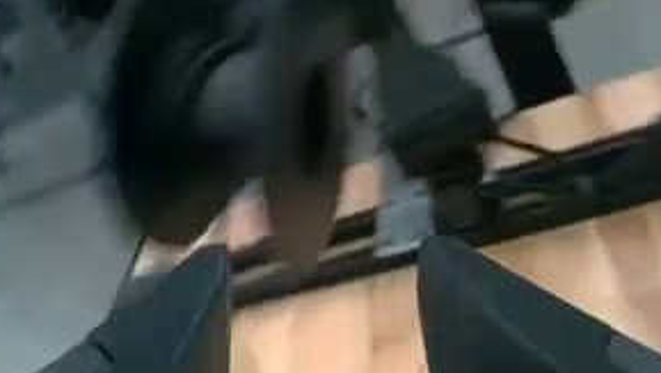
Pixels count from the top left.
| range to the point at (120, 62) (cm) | 14 |
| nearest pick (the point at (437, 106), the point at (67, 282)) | point at (437, 106) |
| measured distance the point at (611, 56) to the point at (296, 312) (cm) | 173 |
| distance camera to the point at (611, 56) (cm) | 212 |
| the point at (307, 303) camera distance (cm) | 68 |
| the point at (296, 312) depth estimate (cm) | 68 |
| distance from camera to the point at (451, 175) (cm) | 63 |
